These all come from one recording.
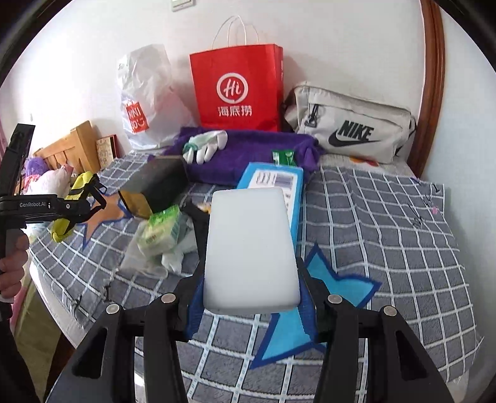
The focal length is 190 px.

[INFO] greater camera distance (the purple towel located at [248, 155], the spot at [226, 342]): The purple towel located at [248, 155]
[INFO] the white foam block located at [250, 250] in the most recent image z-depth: 110 mm
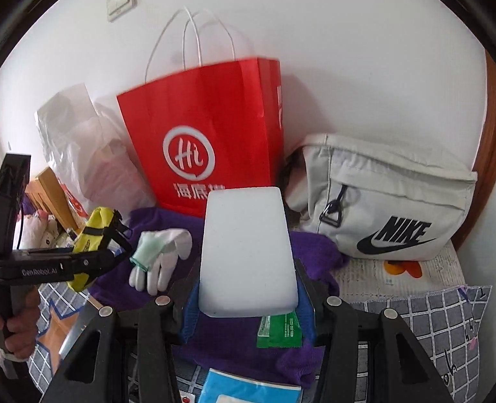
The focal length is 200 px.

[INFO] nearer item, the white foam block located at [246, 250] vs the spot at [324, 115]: The white foam block located at [246, 250]
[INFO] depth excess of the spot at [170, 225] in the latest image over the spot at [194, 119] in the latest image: 116 mm
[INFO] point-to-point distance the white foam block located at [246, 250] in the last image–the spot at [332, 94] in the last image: 300 mm
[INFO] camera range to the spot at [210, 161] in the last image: 266 mm
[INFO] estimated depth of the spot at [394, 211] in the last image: 214 mm
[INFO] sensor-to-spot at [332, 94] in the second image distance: 275 mm
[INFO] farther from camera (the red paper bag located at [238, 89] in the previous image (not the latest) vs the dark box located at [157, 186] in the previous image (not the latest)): The red paper bag
